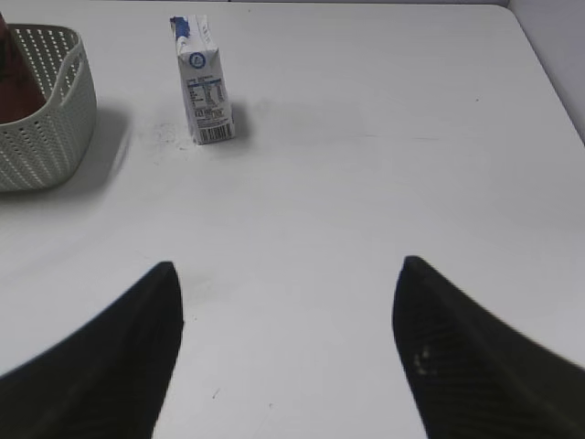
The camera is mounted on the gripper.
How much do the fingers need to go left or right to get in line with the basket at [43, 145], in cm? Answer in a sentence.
The lateral move that lines the hand up with the basket at [43, 145] is 19.7 centimetres left.
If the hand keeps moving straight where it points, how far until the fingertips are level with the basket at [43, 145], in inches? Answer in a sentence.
The basket at [43, 145] lies ahead of the gripper tips, along the gripper axis, by 10.3 inches.
